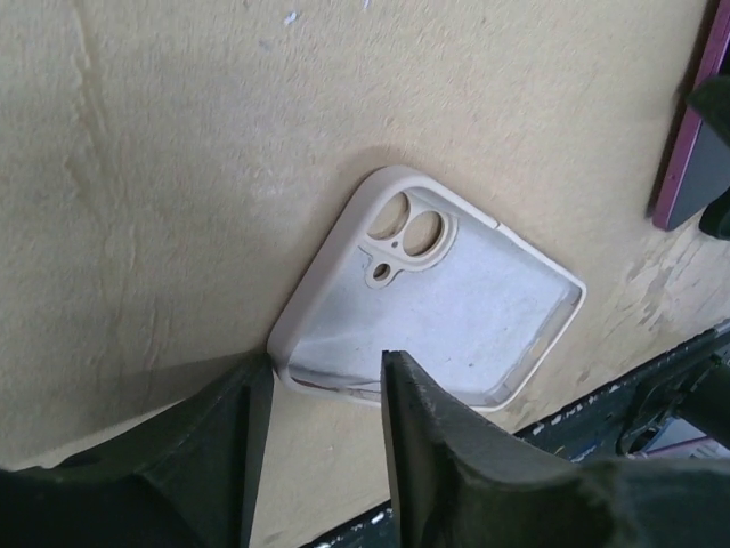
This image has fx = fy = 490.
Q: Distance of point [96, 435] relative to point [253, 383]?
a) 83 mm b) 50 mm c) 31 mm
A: b)
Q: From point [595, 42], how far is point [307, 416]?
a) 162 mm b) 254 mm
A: a)
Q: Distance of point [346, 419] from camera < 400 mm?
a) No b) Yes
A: b)
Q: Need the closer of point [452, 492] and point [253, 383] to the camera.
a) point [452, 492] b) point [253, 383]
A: a)
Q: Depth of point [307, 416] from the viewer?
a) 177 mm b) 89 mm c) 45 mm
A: a)
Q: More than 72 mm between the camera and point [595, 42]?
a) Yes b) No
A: a)
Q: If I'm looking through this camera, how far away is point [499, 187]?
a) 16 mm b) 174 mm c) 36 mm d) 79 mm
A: b)
